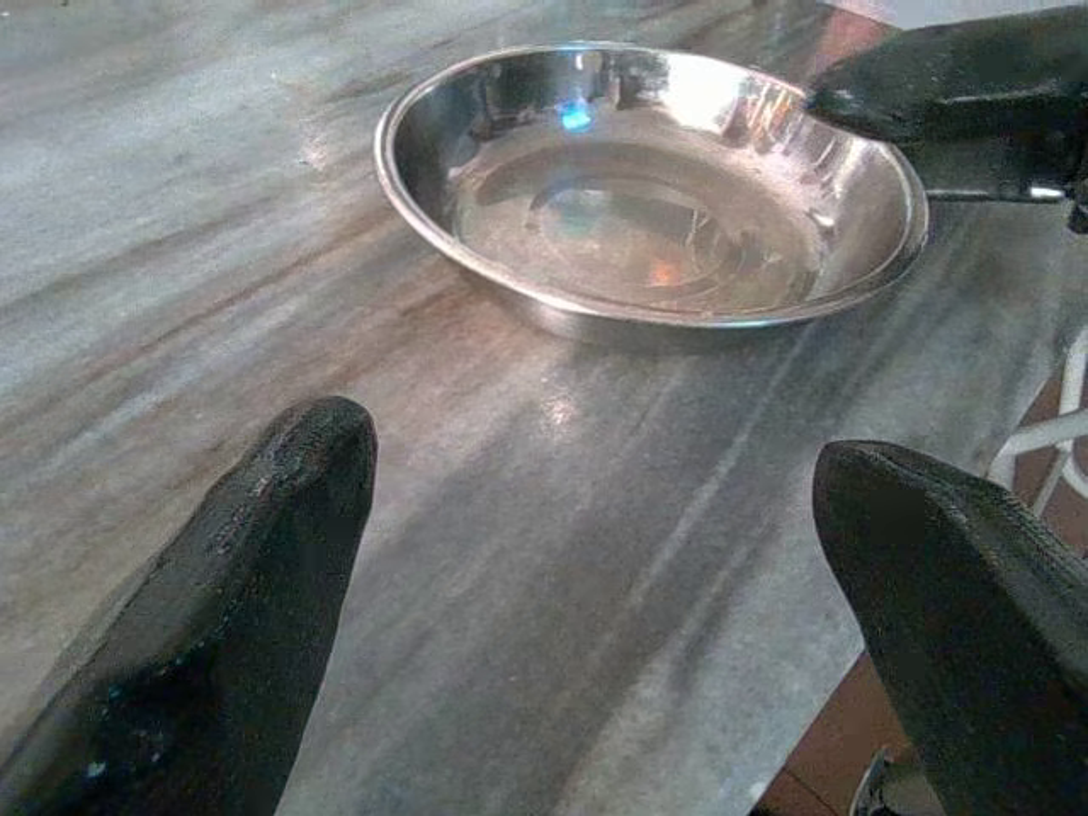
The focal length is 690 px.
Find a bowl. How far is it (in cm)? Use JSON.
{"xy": [655, 186], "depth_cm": 22.4}
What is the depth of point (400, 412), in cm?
15.4
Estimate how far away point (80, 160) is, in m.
0.21
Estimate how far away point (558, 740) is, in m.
0.11
